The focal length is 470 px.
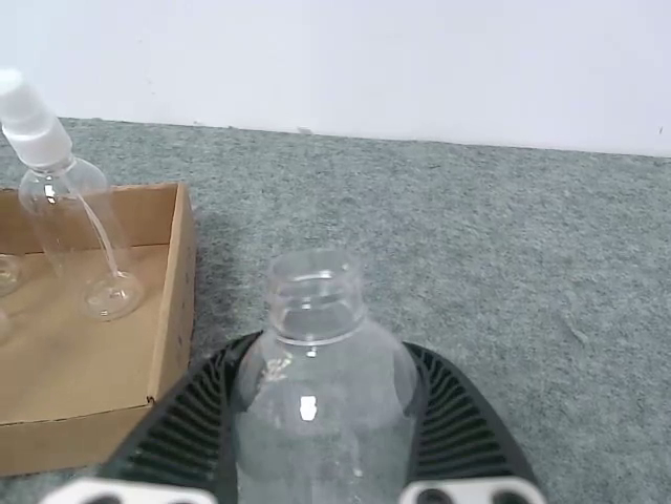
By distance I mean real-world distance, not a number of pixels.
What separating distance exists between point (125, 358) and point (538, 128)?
34.4 cm

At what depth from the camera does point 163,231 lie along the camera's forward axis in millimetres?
303

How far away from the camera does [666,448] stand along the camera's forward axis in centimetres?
23.2

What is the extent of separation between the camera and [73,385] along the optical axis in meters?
0.250

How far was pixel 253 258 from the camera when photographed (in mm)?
311

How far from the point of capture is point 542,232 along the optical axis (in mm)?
326

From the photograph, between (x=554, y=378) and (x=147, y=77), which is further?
(x=147, y=77)

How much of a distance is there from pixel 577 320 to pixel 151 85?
1.178ft

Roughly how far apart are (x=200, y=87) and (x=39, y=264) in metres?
0.183

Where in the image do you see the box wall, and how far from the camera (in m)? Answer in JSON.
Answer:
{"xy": [173, 284], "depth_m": 0.228}

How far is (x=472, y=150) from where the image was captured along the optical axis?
387mm

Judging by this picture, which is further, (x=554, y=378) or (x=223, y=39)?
(x=223, y=39)

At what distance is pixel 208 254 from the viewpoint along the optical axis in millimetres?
310

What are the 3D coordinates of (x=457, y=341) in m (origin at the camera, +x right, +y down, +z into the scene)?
(0.072, 0.052, 0.271)

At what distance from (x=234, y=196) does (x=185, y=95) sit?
112 mm

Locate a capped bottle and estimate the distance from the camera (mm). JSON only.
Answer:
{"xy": [63, 200], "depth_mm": 216}

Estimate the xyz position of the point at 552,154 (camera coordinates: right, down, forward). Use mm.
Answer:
(177, -77, 383)

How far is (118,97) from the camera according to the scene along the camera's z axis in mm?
401

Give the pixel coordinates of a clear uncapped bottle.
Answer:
[314,347]
